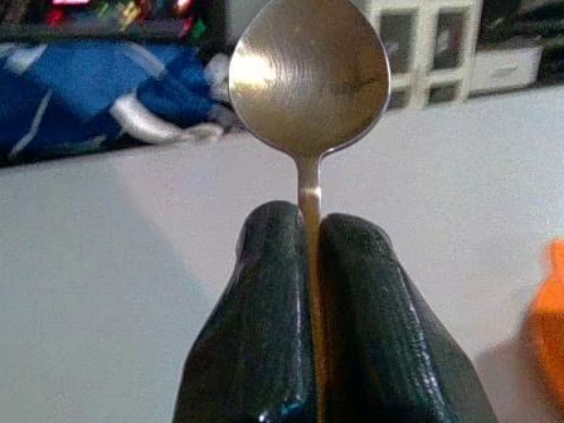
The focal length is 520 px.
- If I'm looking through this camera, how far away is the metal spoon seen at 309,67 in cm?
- Estimated at 13.4cm.
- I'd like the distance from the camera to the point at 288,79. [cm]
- Roughly 13.4cm from the viewpoint.
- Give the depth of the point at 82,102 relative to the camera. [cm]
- About 67.0cm from the camera.
